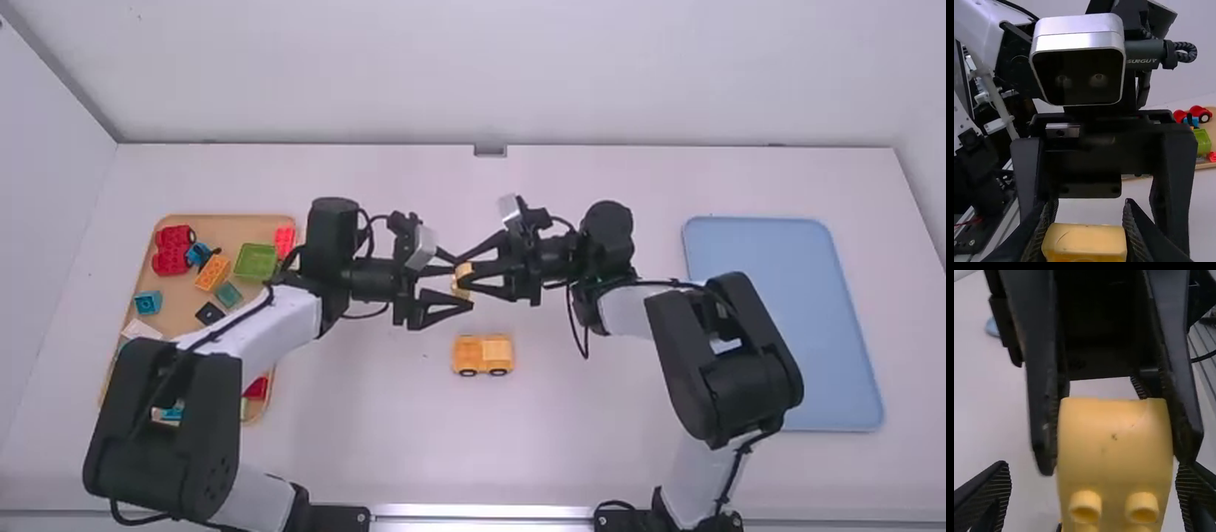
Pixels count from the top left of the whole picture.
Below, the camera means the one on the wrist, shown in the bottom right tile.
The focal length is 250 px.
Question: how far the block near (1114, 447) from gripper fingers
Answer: about 35 mm

